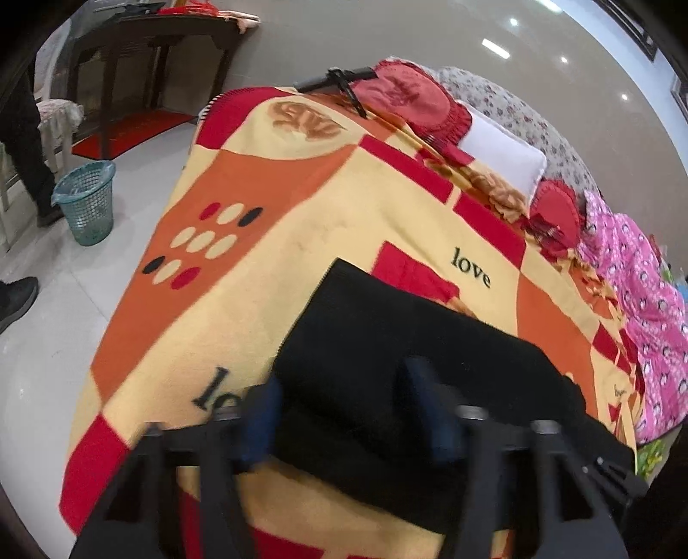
**Estimate the true distance between the white pillow at (503, 153) and the point at (242, 198). In centimetres, please. If something is missing from the image, reply "null".**
85.1 cm

